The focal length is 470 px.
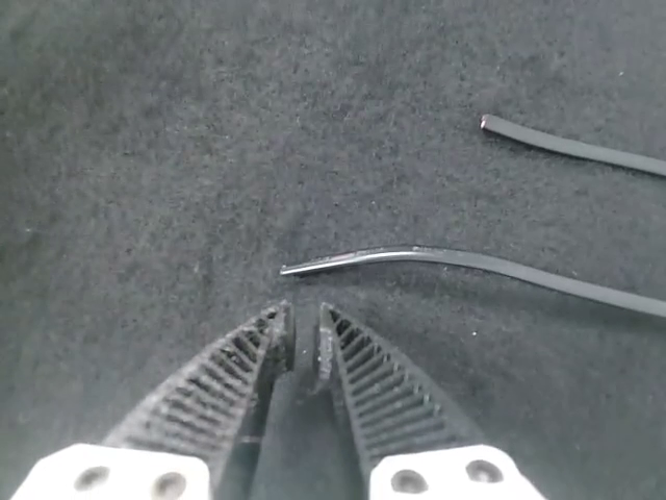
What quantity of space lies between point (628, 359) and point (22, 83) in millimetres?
219

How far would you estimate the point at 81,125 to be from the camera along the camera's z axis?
6.30 inches

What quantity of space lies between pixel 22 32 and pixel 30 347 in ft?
0.355

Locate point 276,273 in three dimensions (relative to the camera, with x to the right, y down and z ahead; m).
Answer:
(-0.016, 0.009, 0.146)

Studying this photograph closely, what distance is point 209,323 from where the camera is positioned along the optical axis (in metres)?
0.142

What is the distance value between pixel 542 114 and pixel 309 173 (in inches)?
3.39

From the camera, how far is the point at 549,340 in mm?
148

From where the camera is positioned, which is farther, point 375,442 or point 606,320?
point 606,320

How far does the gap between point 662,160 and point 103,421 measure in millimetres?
202

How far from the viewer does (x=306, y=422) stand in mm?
141

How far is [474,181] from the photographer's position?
0.164 metres

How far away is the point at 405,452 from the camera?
0.267 feet

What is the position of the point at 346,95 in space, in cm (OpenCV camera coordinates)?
(0.7, -5.2, 16.7)

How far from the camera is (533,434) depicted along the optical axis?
14.3 cm

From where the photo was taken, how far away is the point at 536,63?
172 mm

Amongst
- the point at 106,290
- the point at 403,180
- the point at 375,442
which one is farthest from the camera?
the point at 403,180

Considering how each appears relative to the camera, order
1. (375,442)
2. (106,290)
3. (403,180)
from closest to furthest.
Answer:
(375,442)
(106,290)
(403,180)

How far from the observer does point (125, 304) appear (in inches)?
5.61

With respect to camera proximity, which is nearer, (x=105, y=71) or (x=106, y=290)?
(x=106, y=290)

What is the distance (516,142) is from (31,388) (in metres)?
0.174

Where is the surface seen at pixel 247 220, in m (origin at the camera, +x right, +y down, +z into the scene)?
(-0.026, -0.007, 0.152)

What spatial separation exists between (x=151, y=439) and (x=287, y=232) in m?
0.080
